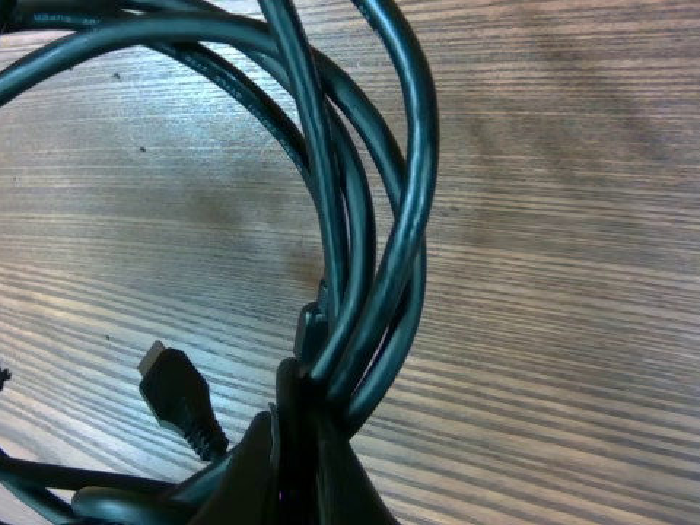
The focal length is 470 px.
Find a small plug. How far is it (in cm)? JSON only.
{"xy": [174, 387], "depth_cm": 16.8}
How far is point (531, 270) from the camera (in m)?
0.168
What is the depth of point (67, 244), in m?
0.262
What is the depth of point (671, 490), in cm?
16.1
